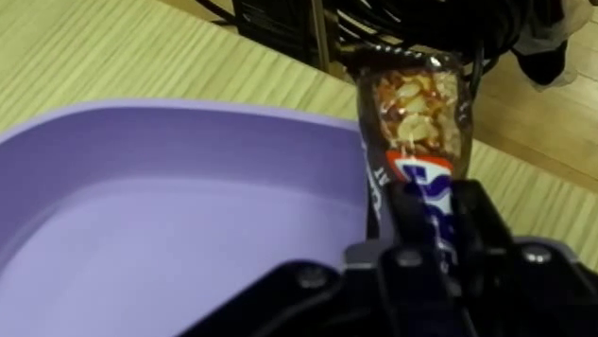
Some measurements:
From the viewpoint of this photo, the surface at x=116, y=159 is 24.2 cm away.
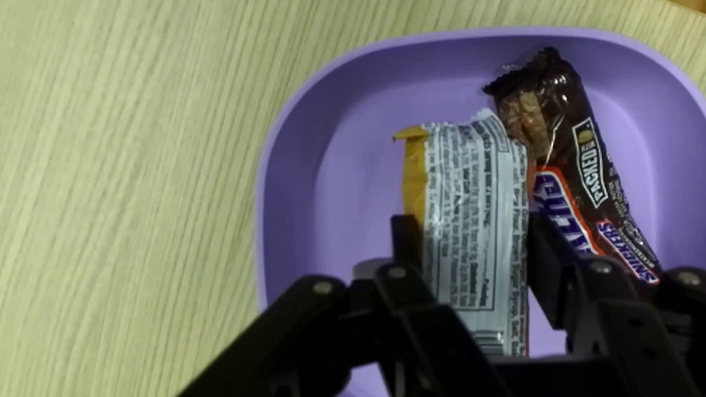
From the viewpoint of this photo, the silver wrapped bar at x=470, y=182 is 15.4 cm away.
